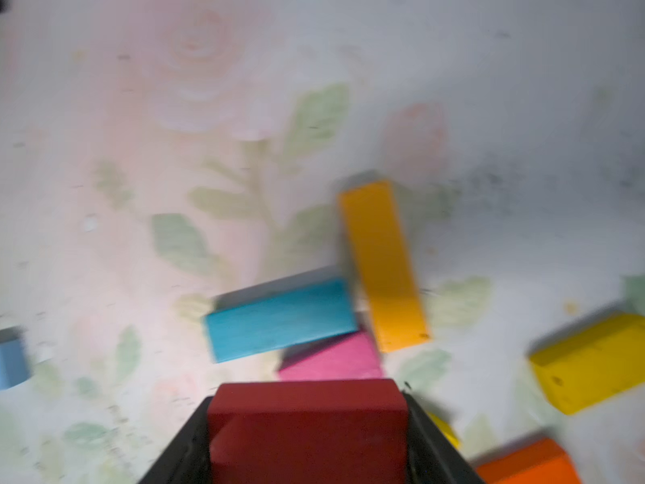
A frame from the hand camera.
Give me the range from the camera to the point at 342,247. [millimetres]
174 millimetres
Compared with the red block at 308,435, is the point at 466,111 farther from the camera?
yes
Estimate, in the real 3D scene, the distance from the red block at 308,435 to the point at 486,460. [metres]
0.167 metres
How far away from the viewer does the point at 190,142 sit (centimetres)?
17.3 centimetres
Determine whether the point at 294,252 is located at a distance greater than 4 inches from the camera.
yes
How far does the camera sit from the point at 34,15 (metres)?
0.172 metres
